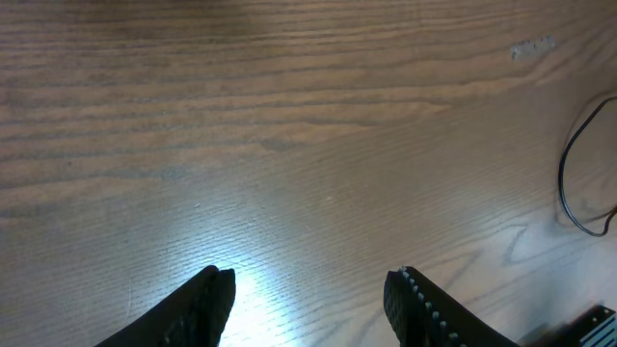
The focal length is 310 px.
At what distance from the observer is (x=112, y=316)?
228 millimetres

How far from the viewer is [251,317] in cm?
27.1

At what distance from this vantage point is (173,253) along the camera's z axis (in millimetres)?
239

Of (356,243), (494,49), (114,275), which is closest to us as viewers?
(114,275)

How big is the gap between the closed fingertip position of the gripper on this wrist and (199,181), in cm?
17.0

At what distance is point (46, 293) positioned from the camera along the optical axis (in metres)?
0.210

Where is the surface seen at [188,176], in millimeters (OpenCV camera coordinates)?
(-93, 2, 236)

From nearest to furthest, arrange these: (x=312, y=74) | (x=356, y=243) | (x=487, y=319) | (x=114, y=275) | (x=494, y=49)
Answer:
1. (x=114, y=275)
2. (x=312, y=74)
3. (x=356, y=243)
4. (x=494, y=49)
5. (x=487, y=319)

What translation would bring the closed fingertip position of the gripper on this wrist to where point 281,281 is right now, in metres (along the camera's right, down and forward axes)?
(-0.025, 0.063, 0.183)

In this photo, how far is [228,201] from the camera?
9.87 inches

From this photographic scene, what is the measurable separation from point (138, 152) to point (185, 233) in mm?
69

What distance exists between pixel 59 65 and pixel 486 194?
0.418 meters

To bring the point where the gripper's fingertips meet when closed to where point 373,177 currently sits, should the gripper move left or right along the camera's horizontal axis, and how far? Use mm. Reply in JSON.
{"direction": "right", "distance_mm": 61}

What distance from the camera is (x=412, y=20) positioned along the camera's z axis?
0.975ft

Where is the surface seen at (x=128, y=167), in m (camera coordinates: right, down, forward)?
(-0.129, -0.005, 0.220)

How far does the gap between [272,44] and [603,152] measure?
1.689 feet

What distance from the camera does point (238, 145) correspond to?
0.814 feet

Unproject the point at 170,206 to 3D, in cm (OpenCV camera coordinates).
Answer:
(-10.6, 2.5, 23.4)

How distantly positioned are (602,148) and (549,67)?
0.583 ft

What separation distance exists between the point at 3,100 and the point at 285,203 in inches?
7.77

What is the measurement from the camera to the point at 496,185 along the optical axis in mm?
376

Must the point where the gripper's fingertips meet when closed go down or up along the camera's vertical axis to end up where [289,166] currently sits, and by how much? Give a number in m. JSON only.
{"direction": "up", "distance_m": 0.040}

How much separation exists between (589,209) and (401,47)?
1.353ft

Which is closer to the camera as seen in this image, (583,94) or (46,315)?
(46,315)

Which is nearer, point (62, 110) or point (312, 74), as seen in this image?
point (62, 110)

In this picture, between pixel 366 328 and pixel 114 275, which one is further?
pixel 366 328

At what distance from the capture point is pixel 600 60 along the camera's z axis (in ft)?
1.400
